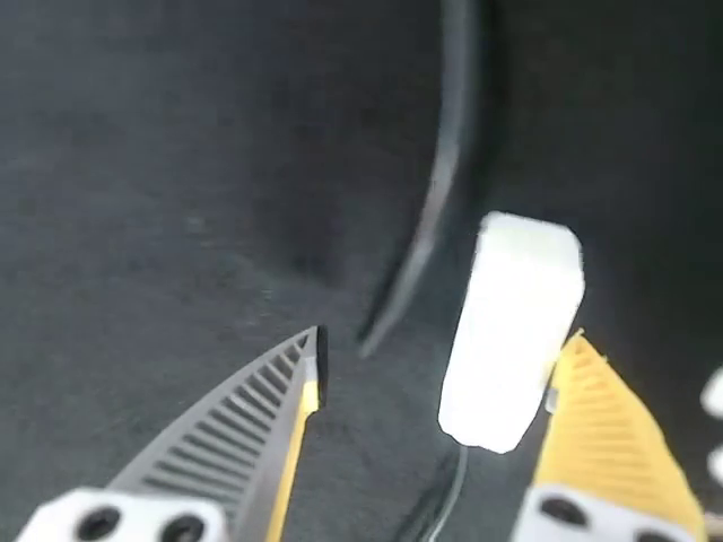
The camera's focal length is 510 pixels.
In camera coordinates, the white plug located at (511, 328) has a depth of 114 millimetres.
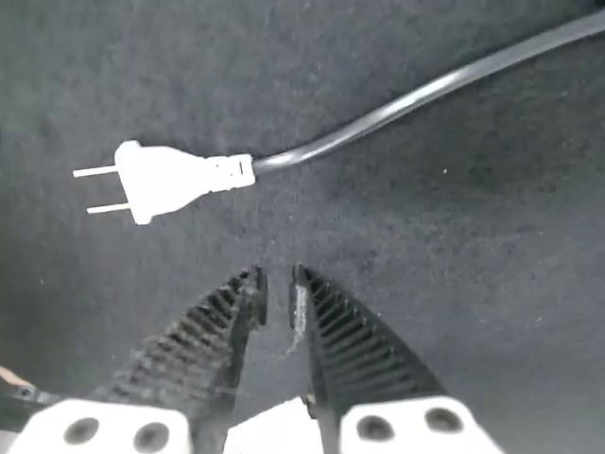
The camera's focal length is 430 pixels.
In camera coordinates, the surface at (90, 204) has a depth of 146 millimetres.
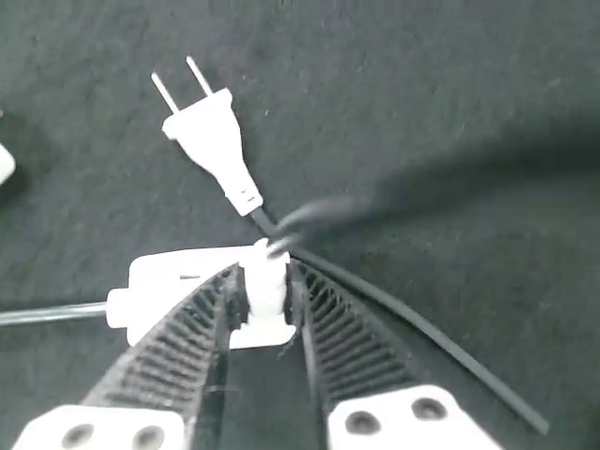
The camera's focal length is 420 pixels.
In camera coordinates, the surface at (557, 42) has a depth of 154 millimetres.
